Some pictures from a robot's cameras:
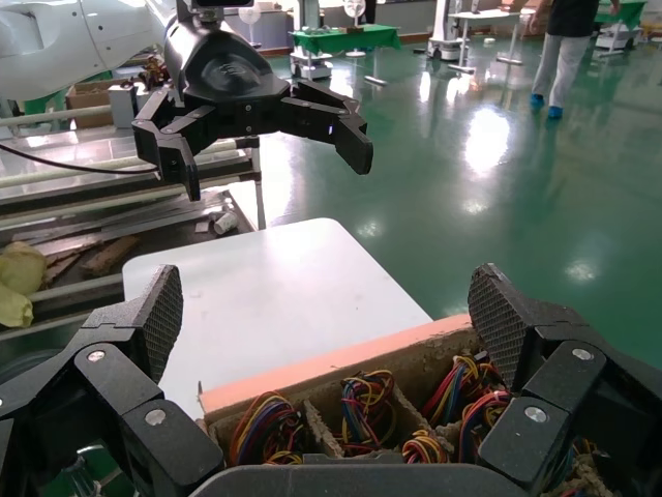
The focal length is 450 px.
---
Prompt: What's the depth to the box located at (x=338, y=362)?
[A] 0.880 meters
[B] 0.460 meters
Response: B

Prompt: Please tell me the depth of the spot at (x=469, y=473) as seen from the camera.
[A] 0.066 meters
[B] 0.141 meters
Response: A

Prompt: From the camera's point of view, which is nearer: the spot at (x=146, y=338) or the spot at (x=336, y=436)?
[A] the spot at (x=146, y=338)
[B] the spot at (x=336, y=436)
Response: A

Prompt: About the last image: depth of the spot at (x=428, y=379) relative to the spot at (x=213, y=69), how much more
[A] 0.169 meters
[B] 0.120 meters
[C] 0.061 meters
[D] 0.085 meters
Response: A

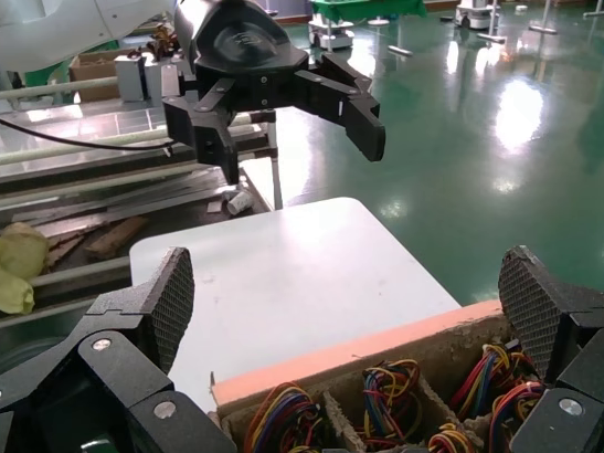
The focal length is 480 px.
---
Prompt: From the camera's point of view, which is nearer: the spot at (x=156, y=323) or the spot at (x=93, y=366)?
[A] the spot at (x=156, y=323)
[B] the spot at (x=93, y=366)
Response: B

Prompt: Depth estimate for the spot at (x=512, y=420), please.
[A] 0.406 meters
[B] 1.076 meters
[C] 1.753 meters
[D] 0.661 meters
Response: A

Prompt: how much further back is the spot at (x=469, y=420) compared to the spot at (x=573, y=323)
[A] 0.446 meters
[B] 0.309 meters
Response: B

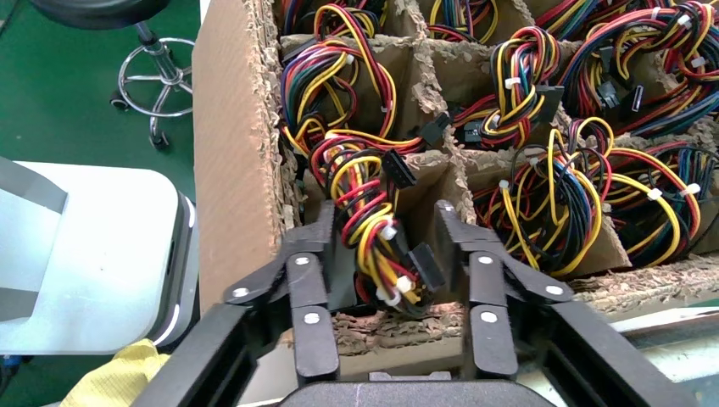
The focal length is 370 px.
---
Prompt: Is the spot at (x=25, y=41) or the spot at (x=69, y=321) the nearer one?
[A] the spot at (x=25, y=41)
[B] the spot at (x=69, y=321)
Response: B

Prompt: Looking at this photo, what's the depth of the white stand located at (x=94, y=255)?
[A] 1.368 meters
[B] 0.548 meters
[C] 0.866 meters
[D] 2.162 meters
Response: C

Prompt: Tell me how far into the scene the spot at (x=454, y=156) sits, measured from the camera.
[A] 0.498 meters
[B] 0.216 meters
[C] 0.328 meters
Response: B

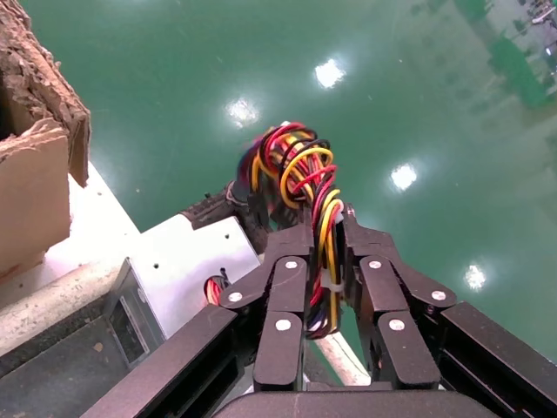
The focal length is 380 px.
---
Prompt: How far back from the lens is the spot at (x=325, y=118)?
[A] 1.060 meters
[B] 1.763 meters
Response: B

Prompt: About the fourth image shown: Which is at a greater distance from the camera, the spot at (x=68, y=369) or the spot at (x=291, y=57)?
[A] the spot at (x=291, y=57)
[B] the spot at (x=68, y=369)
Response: A

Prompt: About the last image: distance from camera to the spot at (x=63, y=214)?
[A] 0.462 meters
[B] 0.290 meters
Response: B

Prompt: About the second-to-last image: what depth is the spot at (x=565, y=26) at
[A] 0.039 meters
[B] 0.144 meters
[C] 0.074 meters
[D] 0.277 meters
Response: D

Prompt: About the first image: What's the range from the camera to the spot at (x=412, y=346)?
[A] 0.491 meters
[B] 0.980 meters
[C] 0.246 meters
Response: A

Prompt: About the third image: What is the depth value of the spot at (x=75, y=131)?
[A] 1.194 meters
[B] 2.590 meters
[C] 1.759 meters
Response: A

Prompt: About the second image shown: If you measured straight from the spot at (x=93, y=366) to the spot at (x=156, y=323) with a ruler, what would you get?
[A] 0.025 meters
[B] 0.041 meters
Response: A

